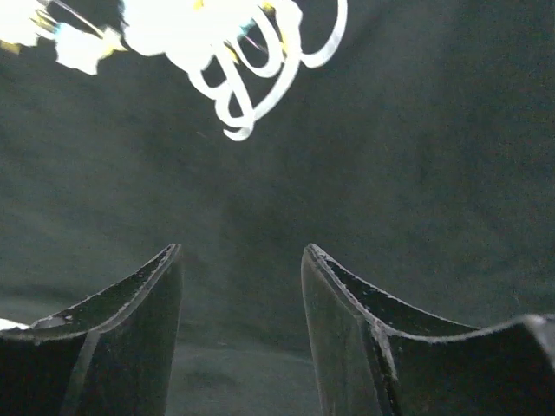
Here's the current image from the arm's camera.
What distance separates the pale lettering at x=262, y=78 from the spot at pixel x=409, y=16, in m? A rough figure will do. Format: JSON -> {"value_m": 0.07}
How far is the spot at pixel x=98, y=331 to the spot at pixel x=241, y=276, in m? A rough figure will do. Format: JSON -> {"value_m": 0.13}
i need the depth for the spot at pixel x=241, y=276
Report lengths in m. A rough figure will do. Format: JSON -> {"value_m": 0.19}
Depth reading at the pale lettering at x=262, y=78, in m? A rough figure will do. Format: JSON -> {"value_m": 0.17}
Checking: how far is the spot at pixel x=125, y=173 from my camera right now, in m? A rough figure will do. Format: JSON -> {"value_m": 0.18}
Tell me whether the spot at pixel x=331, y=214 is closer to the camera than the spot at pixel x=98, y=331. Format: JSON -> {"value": false}
